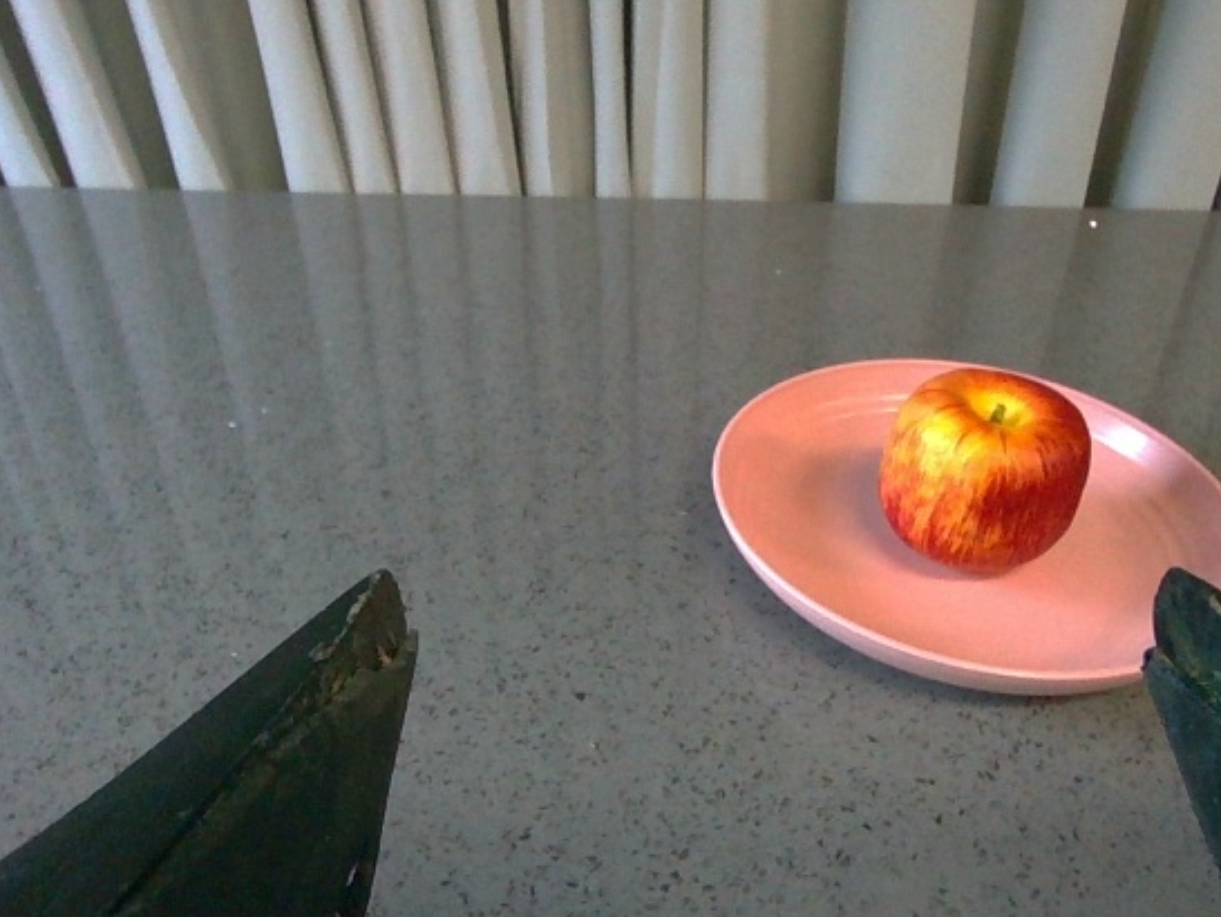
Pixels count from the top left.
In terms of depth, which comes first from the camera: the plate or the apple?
The apple

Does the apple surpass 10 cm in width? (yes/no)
No

